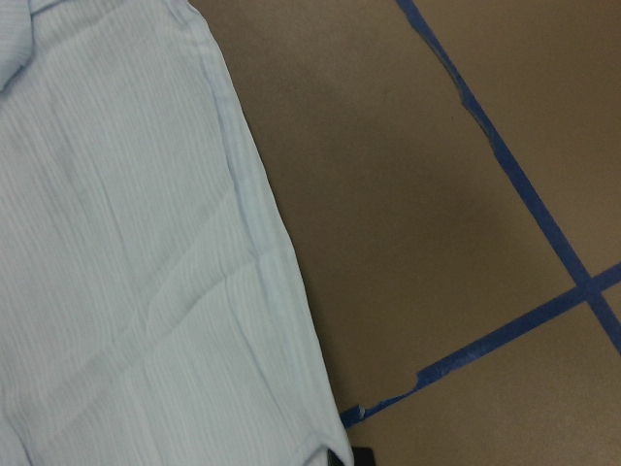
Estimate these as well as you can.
Along the viewing direction, how far away is the surface at x=245, y=243? Report lengths in metres. Digits only.
0.300
More than 0.6 metres between the camera and the surface at x=603, y=363? Yes or no?
No.
Where along the depth axis is the surface at x=23, y=229, counting from the camera? Report lengths in metres. Digits only.
0.319
Give the depth of the surface at x=248, y=240 relative to the camera. Report lengths in metres. Digits only.
0.300
does the camera sit more than 0.7 metres from the surface at x=12, y=295
Yes or no?
No.
How far back from the lens is the surface at x=296, y=242? Report lengths in metres. Digits only.
0.300
distance from camera to the surface at x=151, y=215? Report lengths in metres. Digits only.
0.312
Distance of the surface at x=603, y=363 relative to the surface at x=245, y=243? Report lengths in metres. Digits only.
0.233
